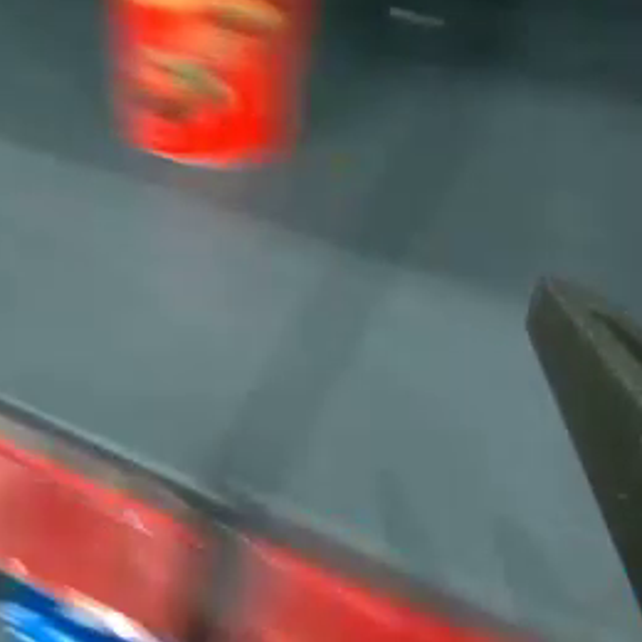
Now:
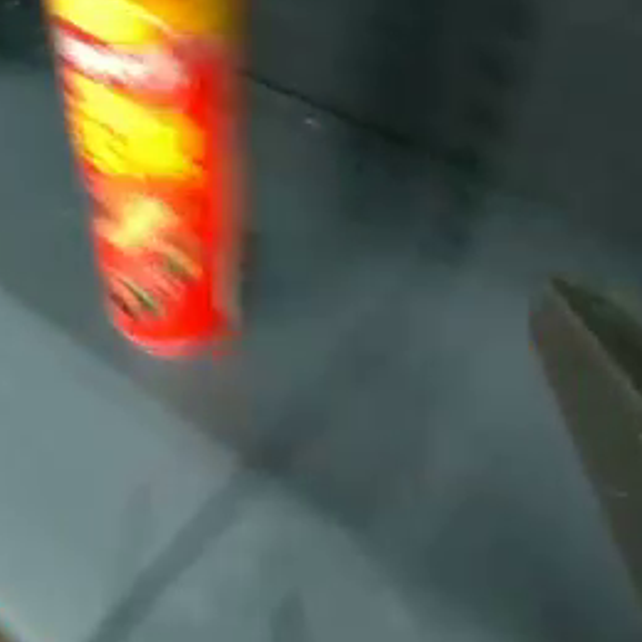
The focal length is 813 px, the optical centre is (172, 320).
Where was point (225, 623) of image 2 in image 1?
[404, 405]
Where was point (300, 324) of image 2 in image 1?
[356, 132]
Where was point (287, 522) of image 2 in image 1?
[429, 300]
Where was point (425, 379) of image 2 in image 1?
[516, 163]
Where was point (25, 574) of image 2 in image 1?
[122, 392]
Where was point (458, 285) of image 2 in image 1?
[511, 85]
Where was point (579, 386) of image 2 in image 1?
on the gripper
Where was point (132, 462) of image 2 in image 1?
[214, 270]
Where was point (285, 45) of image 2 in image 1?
out of view
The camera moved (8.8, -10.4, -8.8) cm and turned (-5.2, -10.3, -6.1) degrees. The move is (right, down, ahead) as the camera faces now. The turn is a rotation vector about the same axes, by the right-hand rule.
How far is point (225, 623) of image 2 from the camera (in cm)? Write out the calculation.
In image 1: (404, 405)
Lens distortion: small
With the camera's turn undone = (404, 405) rotated by (5.2, 10.3, 6.1) degrees = (563, 368)
Parallax in x = 563 - 225 = 338 px
Pixels from centre = 563 - 172 = 391 px
Depth = (focal length * move right - pixels from centre * move ahead) / parallax = (813 * 8.8 - 391 * (-8.8)) / 338 = (7154.4 - (-3440.8)) / 338 = 10595.2 / 338 = 31.3 cm
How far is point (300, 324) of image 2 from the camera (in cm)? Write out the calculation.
In image 1: (356, 132)
Lens distortion: small
With the camera's turn undone = (356, 132) rotated by (5.2, 10.3, 6.1) degrees = (550, 69)
Parallax in y = 69 - 324 = -255 px
Pixels from centre = 69 - 320 = -251 px
Depth = (focal length * move down - pixels from centre * move ahead) / parallax = (813 * (-10.4) - (-251) * (-8.8)) / (-255) = (-8455.2 - 2208.8) / (-255) = -10664 / (-255) = 41.8 cm
